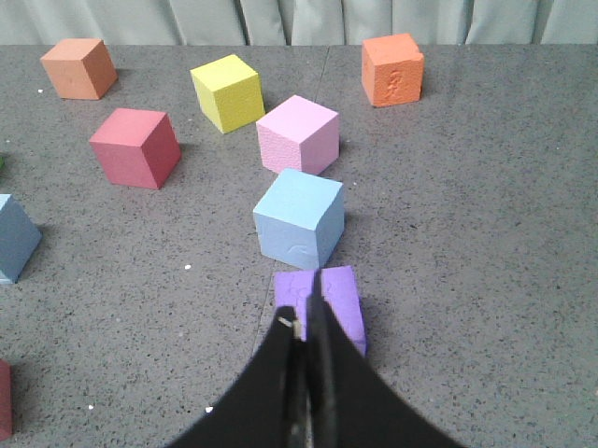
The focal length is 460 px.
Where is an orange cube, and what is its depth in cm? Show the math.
Position in the image: (391, 58)
Edges: (392, 35), (392, 105)
Size in the image = 105 − 35 = 70 px
Real size ≈ 8.3 cm
Distance from the camera = focal length × real size ÷ size in the image = 460 × 8.3 ÷ 70 = 54.5 cm
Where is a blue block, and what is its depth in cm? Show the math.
Position in the image: (300, 212)
Edges: (282, 262), (315, 175)
Size in the image = √((315 − 282)² + (262 − 175)²) = 93 px
Real size ≈ 8.3 cm
Distance from the camera = focal length × real size ÷ size in the image = 460 × 8.3 ÷ 93 = 41.1 cm
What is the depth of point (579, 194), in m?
0.45
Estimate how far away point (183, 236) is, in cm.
45.1
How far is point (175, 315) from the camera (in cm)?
38.9
